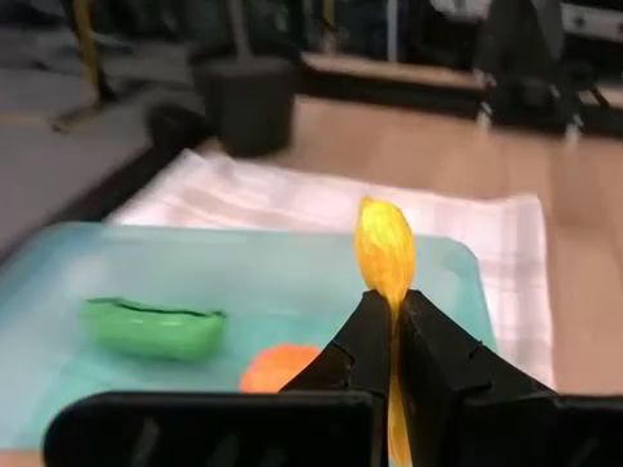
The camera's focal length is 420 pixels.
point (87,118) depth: 246.4 centimeters
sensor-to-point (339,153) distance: 46.6 centimeters
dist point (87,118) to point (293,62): 241.7 centimeters
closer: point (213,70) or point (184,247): Point (184,247)
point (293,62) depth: 42.8 centimeters
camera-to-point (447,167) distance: 43.6 centimeters
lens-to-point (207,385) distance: 25.2 centimeters
